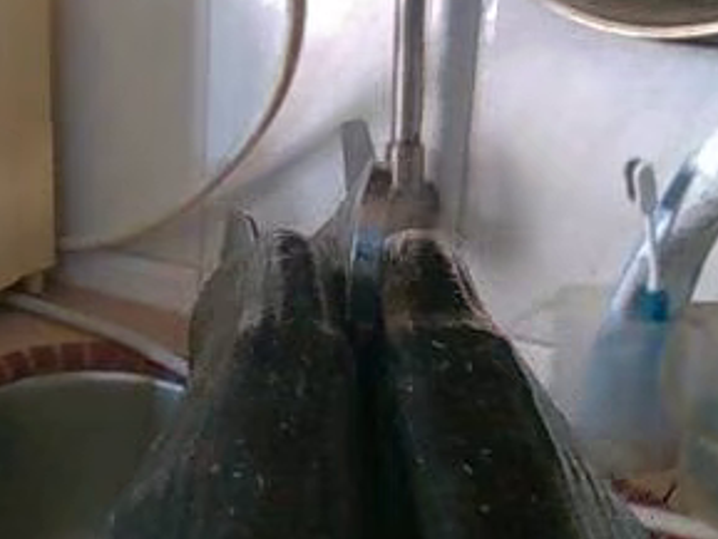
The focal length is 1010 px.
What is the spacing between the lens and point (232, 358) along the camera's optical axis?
0.072m

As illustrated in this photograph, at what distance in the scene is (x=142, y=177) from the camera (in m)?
0.729

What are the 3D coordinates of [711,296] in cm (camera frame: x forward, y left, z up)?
(55.4, -18.7, -1.4)

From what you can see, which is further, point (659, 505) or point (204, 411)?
point (659, 505)

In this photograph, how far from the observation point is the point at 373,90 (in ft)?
2.058

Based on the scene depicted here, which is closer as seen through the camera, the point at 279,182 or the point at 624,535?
the point at 624,535

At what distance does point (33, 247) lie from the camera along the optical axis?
72.3 centimetres

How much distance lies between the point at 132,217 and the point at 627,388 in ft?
1.268

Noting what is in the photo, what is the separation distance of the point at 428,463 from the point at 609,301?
474 millimetres

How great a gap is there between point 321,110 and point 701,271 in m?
0.250

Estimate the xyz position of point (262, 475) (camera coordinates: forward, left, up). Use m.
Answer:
(0.061, 0.006, -0.013)

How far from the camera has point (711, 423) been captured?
0.451 m

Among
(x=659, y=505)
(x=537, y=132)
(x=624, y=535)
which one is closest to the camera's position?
(x=624, y=535)

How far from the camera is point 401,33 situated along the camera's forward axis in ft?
1.904

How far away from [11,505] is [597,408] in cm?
36.2

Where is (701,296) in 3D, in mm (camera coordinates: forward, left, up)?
(555, -182, -14)

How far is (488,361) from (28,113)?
68.3cm

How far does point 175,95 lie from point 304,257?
64.1 centimetres

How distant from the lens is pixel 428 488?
0.063m

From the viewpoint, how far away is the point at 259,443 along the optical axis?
63mm

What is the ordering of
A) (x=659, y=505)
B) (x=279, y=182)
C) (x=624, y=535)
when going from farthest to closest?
(x=279, y=182) → (x=659, y=505) → (x=624, y=535)

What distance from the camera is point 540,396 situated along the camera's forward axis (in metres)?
0.072

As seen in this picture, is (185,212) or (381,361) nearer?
(381,361)
